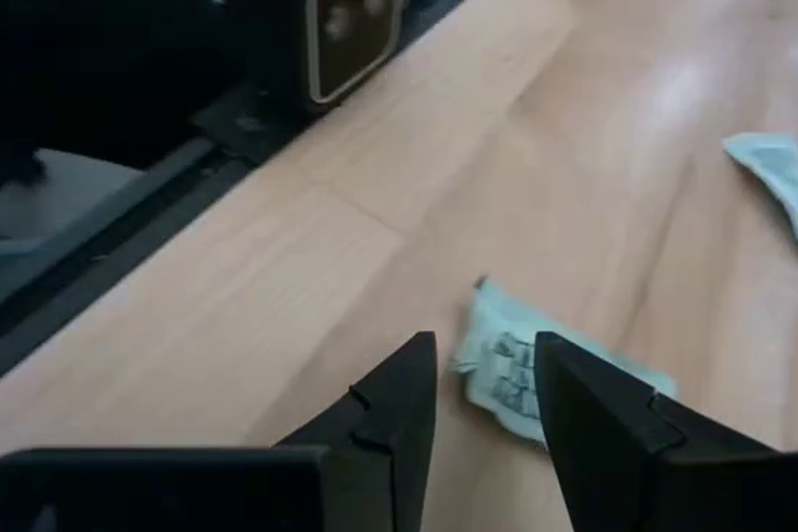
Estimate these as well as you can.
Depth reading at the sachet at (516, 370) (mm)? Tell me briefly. About 114 millimeters from the camera.
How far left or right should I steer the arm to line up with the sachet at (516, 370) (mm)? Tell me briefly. Just about 8 millimeters to the right.
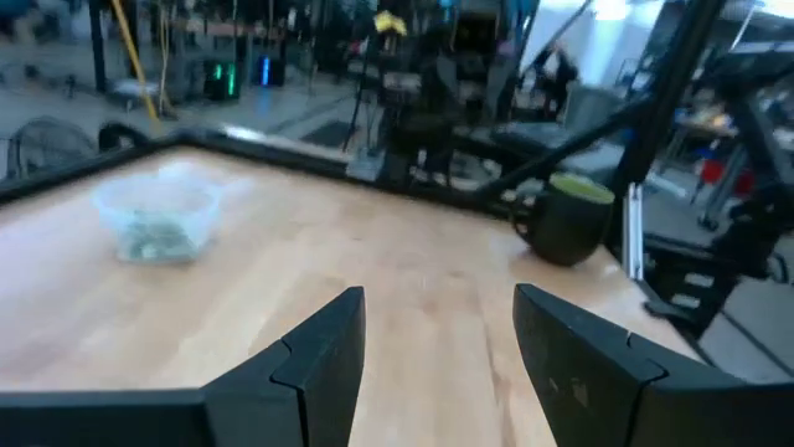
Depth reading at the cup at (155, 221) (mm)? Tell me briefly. About 339 millimeters from the camera.
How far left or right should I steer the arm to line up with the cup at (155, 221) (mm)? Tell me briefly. Just about 219 millimeters to the left.
